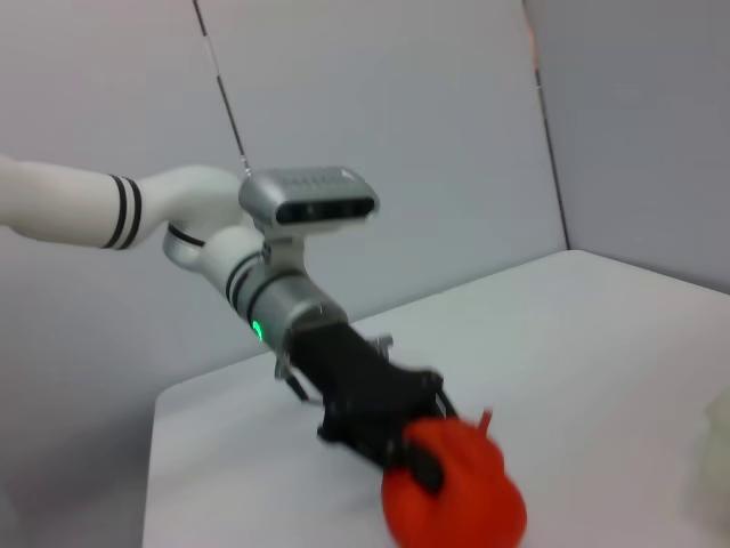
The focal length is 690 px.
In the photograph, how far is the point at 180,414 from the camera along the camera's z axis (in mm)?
776

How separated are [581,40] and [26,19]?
2.024ft

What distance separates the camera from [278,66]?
32.55 inches

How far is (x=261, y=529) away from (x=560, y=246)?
628 millimetres

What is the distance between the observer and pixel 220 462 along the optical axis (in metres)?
0.646

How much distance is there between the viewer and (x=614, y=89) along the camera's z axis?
0.789 m

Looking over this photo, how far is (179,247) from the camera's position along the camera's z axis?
598 mm

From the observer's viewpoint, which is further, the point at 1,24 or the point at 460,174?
the point at 460,174

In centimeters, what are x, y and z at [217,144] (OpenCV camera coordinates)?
(-18.5, -15.6, 82.5)

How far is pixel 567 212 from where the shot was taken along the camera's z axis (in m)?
0.975

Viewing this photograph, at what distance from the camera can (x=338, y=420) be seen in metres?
0.442

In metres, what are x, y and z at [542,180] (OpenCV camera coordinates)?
(0.236, -0.131, 0.960)

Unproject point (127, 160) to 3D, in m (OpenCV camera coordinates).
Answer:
(-0.283, -0.132, 0.802)

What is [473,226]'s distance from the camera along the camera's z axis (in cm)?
94.7

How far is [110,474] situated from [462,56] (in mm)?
694

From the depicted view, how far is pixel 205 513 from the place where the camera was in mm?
570

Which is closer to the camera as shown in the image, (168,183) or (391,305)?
(168,183)

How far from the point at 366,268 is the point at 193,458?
0.353 meters

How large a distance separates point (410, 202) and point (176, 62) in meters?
0.333

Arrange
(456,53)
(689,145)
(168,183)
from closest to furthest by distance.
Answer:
(168,183) → (689,145) → (456,53)

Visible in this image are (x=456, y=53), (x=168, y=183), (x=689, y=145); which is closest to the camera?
(x=168, y=183)

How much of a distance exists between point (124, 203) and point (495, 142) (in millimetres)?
542

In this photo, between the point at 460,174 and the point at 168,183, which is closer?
the point at 168,183
